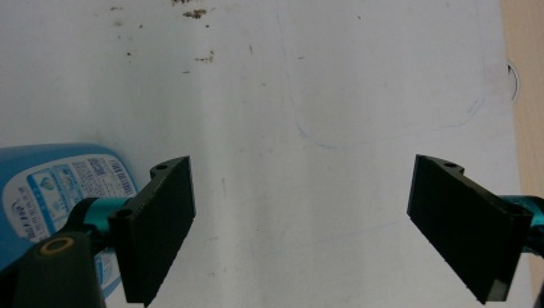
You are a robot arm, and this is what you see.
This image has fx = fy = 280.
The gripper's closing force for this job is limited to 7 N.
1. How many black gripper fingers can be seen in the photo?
Two
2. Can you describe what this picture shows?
Two black gripper fingers are spread apart over a white surface with dark specks and faint blue marks, with a blue container bearing a white label at the left.
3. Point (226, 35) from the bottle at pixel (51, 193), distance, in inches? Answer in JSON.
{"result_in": 6.0}
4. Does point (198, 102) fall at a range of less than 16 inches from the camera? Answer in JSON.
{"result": true}
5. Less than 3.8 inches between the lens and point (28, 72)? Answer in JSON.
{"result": false}
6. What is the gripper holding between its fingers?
Nothing
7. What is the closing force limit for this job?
7 N
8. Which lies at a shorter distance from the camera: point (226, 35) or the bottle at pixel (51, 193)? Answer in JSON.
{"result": "bottle at pixel (51, 193)"}
